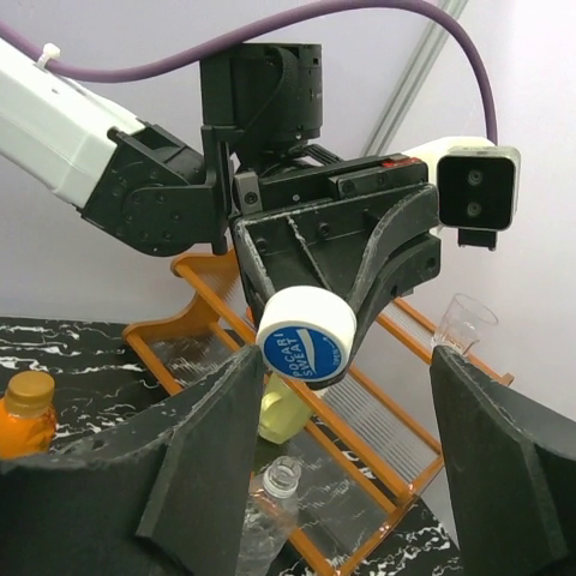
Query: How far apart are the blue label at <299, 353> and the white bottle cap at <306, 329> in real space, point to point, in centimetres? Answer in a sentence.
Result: The direct distance between the blue label at <299, 353> and the white bottle cap at <306, 329> works out to 1.0 centimetres.
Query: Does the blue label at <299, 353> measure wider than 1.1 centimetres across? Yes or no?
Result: Yes.
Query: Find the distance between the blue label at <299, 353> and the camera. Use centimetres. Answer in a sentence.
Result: Measured from the camera, the blue label at <299, 353> is 14.4 centimetres away.
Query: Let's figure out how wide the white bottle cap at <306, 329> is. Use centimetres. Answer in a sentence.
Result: The width of the white bottle cap at <306, 329> is 2.8 centimetres.
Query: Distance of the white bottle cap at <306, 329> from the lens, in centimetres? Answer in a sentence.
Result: From the viewpoint of this photo, the white bottle cap at <306, 329> is 13.9 centimetres away.
